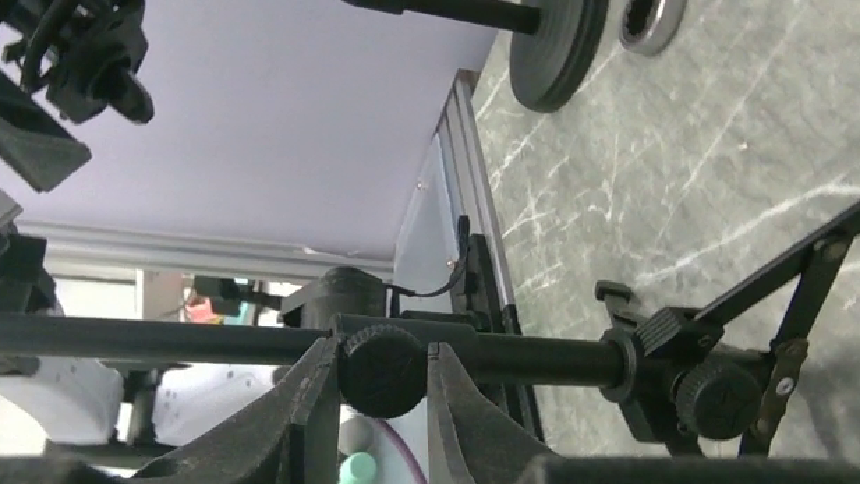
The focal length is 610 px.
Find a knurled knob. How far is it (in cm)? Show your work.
Pixel: (382, 374)
Endpoints: (383, 325), (383, 419)
Apparent span = 419 − 325 = 94 px
Real span ≈ 2.2 cm
Depth = focal length × real span ÷ apparent span = 610 × 2.2 ÷ 94 = 14.3 cm
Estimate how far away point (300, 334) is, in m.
0.16
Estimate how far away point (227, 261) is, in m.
0.77
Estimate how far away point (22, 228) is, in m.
0.74
